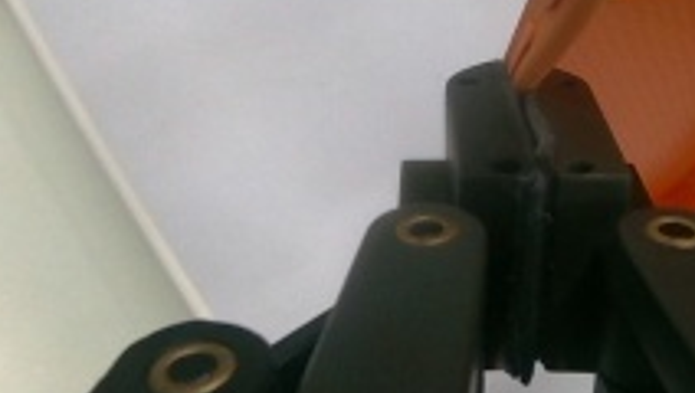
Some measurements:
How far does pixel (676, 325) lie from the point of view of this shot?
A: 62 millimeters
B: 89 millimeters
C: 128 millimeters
A
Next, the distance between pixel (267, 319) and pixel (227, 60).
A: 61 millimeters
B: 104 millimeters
B
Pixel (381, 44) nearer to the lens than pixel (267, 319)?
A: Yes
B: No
B
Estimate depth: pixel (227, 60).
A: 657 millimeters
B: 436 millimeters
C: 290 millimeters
C
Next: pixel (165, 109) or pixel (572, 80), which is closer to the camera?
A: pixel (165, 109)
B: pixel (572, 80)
B
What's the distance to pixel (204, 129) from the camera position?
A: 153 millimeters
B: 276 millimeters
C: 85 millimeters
B
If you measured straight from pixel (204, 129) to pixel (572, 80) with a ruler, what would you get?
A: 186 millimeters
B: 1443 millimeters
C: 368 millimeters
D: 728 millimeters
A
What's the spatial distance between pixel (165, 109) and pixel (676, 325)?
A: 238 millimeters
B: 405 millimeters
A
